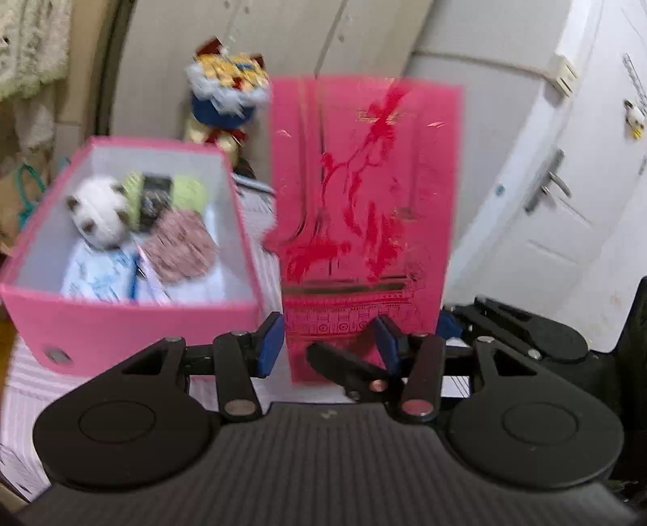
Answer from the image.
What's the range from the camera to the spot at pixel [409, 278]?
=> 6.2in.
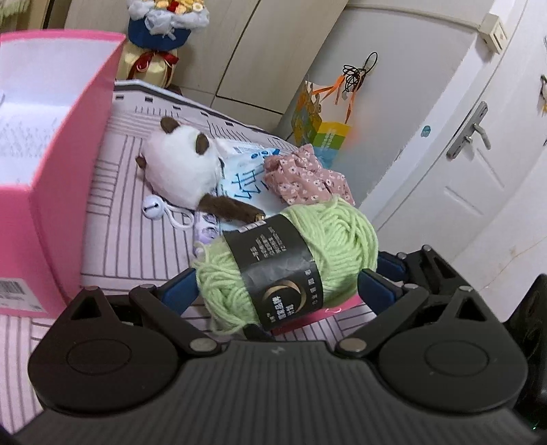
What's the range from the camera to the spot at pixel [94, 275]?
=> 5.7in.
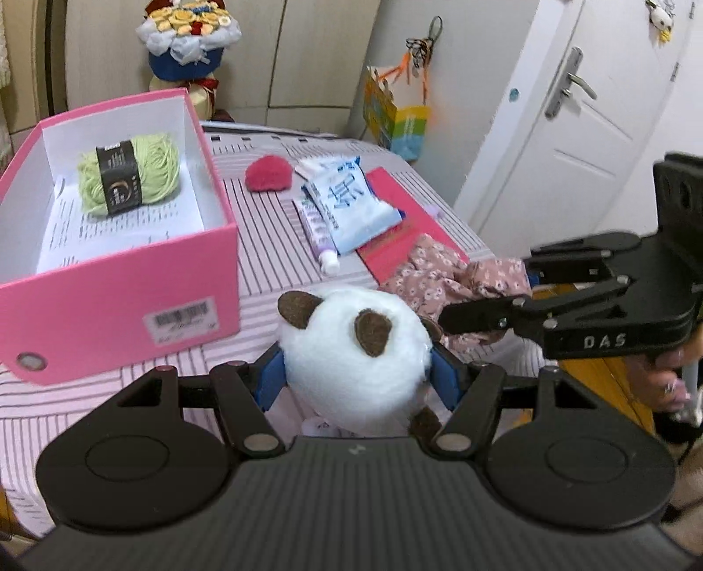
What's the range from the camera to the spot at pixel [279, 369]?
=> 5.0in.
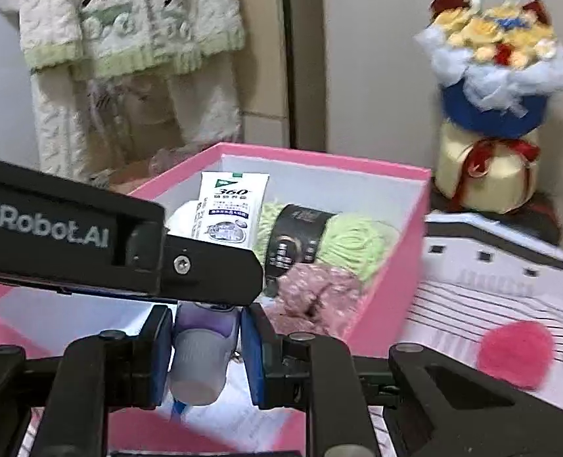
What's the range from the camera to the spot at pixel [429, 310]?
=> 15.9in.
